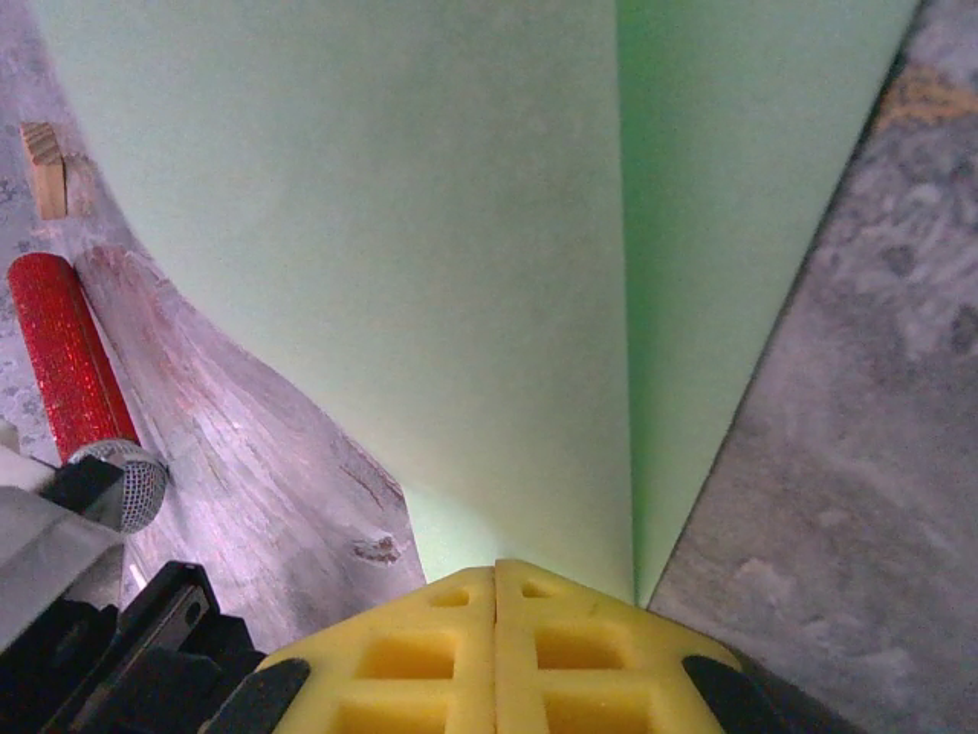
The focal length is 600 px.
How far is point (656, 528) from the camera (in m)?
0.069
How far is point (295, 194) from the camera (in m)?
0.094
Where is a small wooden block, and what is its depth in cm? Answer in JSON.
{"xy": [42, 146], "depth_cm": 34.1}
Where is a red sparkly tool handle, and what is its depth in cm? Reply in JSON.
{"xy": [77, 381], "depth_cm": 34.9}
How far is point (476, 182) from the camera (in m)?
0.068
